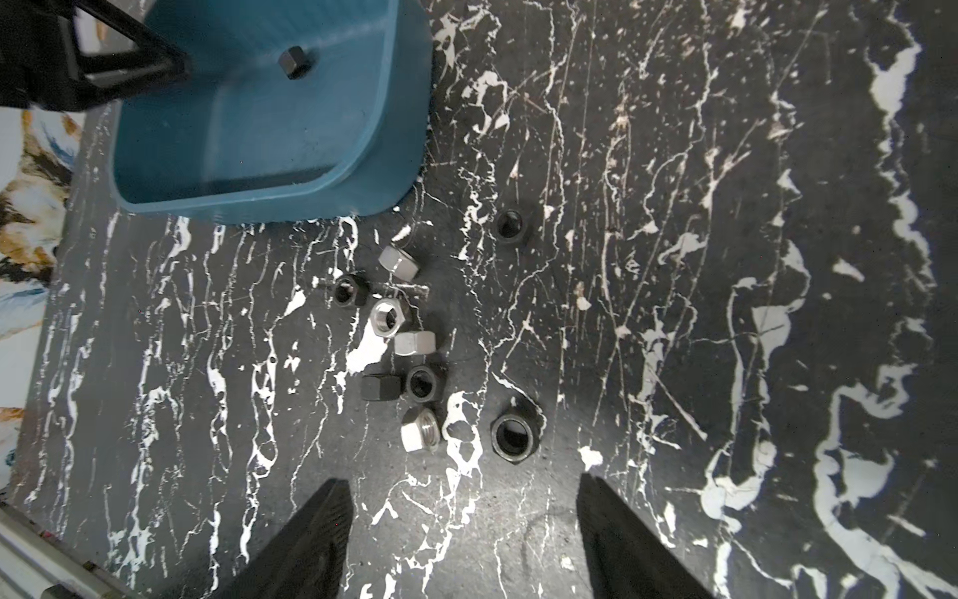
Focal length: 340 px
Question: In a y-up frame laid over the photo, is the y component of the offset vector from the black nut at <294, 61> toward the silver nut at <397, 260> positive or negative?
Answer: negative

Question: If the gripper sweeps from the far left of the camera view to the far right, does it pass the black nut at <294, 61> after or before passing its current position?
Answer: before

Question: Relative to the black nut at <294, 61>, is a rightward gripper move in the camera view a move away from or toward it?
Answer: away from

Question: Which edge of the image, right or left, is the silver nut at <397, 260> closer to than the gripper is?
Answer: left

